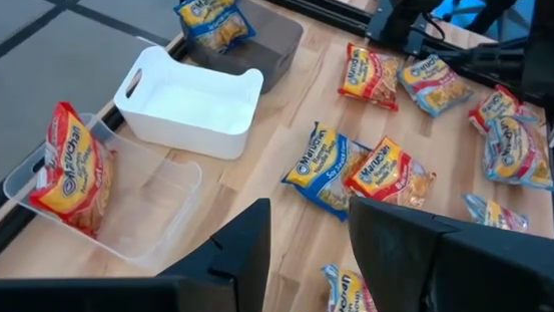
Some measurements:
Q1. How far do you reckon the surface at (105, 11) is from the surface at (285, 181)? Measure in cm. Use a full sentence.
A1. The surface at (105, 11) and the surface at (285, 181) are 191.3 cm apart.

Q2. How much distance lies between the surface at (402, 102) and the surface at (322, 178), point to point? Measure in cm. Use a full sentence.
A2. Taking depth into account, the surface at (402, 102) and the surface at (322, 178) are 28.8 cm apart.

Q3. Camera distance of the surface at (105, 11)? Measure in cm. Use a full sentence.
A3. Judging by eye, the surface at (105, 11) is 186.4 cm from the camera.

Q4. camera to the surface at (470, 1) distance pls
Measure in cm. Use a full sentence.
A4. The surface at (470, 1) has a depth from the camera of 239.9 cm.

Q5. Relative to the camera, is the surface at (466, 63) nearer than the surface at (285, 181)?
A5. No.

Q6. Of the surface at (322, 178) and the surface at (402, 102), which is a longer way from the camera? Use a full sentence.
A6. Seen from the camera, of the surface at (322, 178) and the surface at (402, 102) the further one is the surface at (402, 102).

Q7. Range to the surface at (362, 115)? Measure in cm. Use a full sentence.
A7. The depth at the surface at (362, 115) is 61.8 cm.

Q8. How much distance lies between the surface at (362, 115) and the surface at (470, 1), point to point? Measure in cm. Use a full sentence.
A8. The surface at (470, 1) lies at a distance from the surface at (362, 115) of about 244.9 cm.

